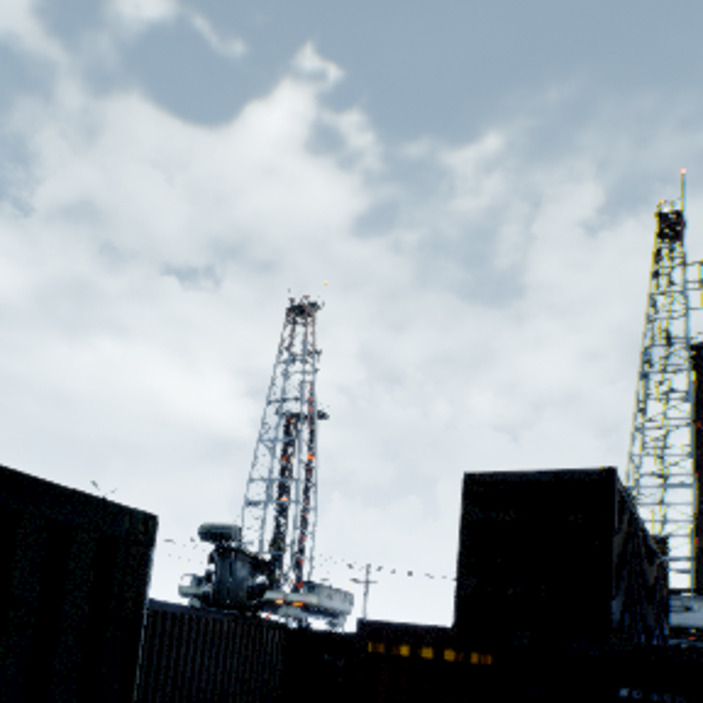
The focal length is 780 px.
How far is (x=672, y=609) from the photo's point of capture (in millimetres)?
46967

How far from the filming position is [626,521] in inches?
614

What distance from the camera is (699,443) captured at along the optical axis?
181 ft

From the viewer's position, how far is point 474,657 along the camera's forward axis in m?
12.2

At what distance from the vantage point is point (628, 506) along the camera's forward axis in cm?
1597

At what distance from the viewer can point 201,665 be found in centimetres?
1537
